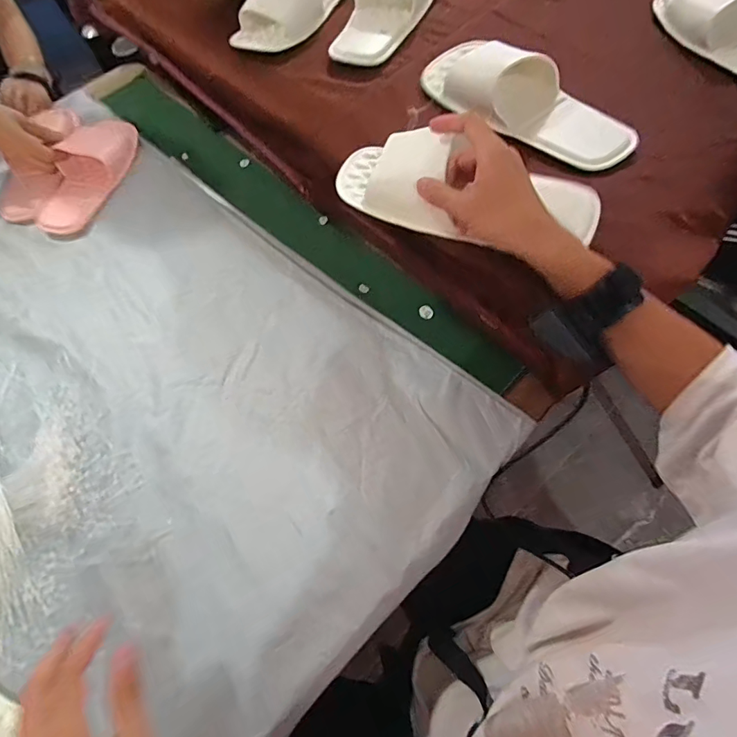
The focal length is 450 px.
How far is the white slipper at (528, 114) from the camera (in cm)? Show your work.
Edge pixels: (435, 57), (635, 149)
True span across the line of sight: about 25.8 cm
Span in the image = sqrt((635 - 435)^2 + (149 - 57)^2) = 220 px
Distance = focal length * true span / span in the image = 450 * 25.8 / 220 = 52.8 cm
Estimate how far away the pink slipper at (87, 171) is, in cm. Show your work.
Edge pixels: (121, 120), (40, 230)
True span across the line of sight: about 20.5 cm
Span in the image = sqrt((121 - 40)^2 + (230 - 120)^2) = 137 px
Distance = focal length * true span / span in the image = 450 * 20.5 / 137 = 67.3 cm
